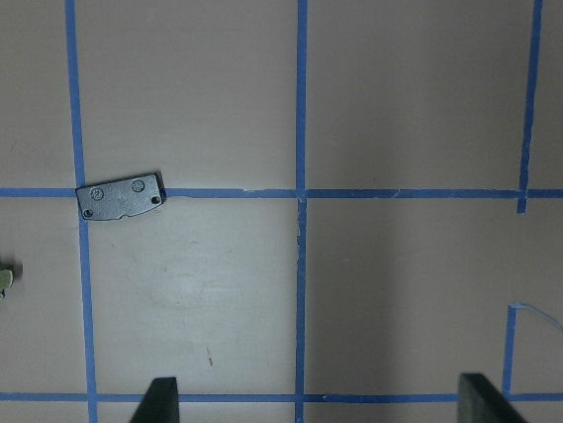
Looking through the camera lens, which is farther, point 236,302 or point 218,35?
point 236,302

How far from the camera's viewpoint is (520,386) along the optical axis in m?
0.53

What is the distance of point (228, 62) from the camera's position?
485 mm

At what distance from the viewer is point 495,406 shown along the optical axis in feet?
0.40

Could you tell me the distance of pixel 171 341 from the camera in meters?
0.52

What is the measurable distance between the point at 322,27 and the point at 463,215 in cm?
25.3

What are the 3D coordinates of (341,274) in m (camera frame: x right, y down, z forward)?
(0.068, 0.071, 0.515)

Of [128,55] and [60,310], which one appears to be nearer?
[128,55]

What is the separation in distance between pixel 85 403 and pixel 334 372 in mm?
294

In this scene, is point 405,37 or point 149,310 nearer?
point 405,37

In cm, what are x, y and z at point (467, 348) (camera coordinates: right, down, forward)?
(21.4, 15.7, 52.7)

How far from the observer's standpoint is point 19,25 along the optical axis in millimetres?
478

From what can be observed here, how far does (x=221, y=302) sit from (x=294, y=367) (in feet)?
0.37

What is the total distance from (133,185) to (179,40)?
16.0cm

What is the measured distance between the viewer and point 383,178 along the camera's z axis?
50.2 cm

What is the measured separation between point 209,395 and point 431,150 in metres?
0.38

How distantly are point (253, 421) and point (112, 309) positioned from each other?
210mm

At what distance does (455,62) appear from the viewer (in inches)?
19.16

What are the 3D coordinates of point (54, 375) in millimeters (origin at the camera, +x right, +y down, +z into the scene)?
(-263, 191, 527)

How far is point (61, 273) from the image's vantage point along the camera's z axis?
51.2 cm

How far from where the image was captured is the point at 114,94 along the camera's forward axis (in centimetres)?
48.8
